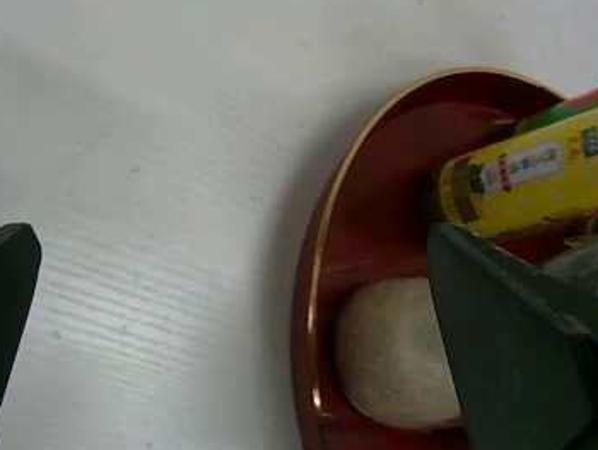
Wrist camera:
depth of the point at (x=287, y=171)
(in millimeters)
The point at (x=287, y=171) sits about 302 millimeters away.

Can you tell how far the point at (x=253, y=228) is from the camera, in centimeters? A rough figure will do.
It's roughly 29 centimeters from the lens.

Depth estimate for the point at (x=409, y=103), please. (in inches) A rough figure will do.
The point at (x=409, y=103) sits about 13 inches away.

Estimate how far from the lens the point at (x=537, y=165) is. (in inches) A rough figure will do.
Close to 11 inches.

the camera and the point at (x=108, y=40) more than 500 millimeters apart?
No.

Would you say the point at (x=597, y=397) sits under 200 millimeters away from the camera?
Yes.

